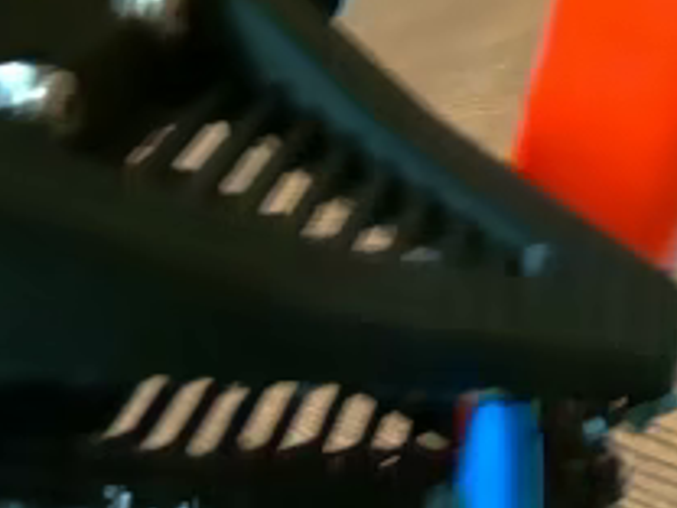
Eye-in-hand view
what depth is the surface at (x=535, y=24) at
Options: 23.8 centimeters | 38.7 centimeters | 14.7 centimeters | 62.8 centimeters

62.8 centimeters

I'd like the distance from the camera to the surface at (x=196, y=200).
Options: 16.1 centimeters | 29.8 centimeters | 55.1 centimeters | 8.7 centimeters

8.7 centimeters

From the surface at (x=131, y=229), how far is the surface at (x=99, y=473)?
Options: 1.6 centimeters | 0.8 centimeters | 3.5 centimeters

3.5 centimeters

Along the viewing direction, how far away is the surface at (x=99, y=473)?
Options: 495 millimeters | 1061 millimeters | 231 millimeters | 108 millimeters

108 millimeters

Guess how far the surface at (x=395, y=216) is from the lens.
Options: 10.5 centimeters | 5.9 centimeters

10.5 centimeters

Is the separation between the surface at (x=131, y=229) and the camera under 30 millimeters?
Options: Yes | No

No

